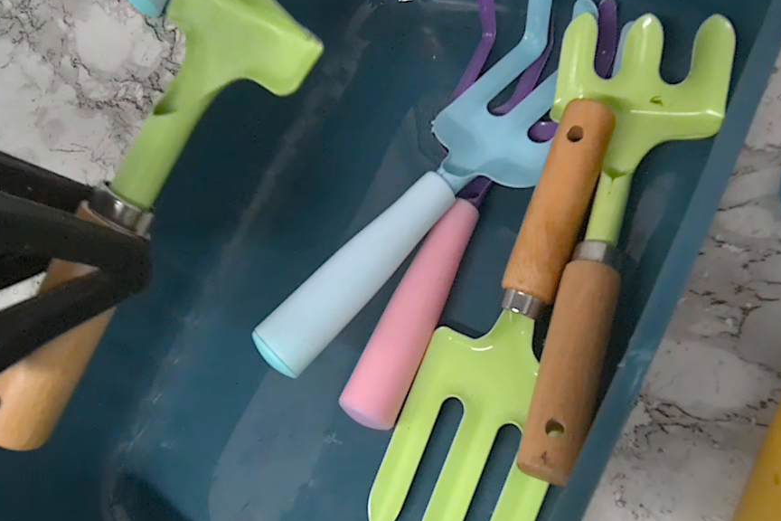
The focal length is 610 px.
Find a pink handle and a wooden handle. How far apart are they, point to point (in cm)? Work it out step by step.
Pink handle: pixel (372, 399), depth ≈ 24.8 cm
Wooden handle: pixel (559, 203), depth ≈ 23.5 cm
Gap across the image ≈ 10.3 cm
Depth gap = 24.8 - 23.5 = 1.3 cm
Distance = √(gap across the image² + depth gap²) = √(10.3² + 1.3²) = 10.4 cm
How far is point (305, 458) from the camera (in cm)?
28.4
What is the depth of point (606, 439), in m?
0.172
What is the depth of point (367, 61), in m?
0.338
